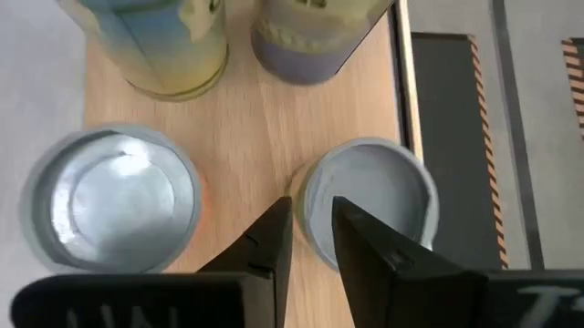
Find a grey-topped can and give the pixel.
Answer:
(374, 202)

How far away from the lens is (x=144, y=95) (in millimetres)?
218

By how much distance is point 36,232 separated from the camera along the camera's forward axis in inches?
4.30

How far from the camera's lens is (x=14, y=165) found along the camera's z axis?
0.220 m

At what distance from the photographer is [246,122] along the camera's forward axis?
22.9cm

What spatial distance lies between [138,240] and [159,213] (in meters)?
0.013

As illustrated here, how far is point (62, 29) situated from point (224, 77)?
0.467 feet

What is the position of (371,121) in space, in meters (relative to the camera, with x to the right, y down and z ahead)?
(0.065, -0.035, 0.246)

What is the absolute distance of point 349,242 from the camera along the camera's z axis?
3.34 inches

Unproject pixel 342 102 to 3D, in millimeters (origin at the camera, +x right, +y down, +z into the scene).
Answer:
(41, -51, 246)

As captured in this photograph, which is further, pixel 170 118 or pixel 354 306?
pixel 170 118

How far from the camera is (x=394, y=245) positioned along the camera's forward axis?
0.070m

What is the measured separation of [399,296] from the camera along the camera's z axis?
0.057 meters

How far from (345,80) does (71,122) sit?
0.220 meters

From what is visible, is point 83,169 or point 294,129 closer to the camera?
point 83,169

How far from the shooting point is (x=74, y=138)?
115 mm

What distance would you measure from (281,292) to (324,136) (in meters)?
0.175

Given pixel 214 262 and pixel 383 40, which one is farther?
pixel 383 40
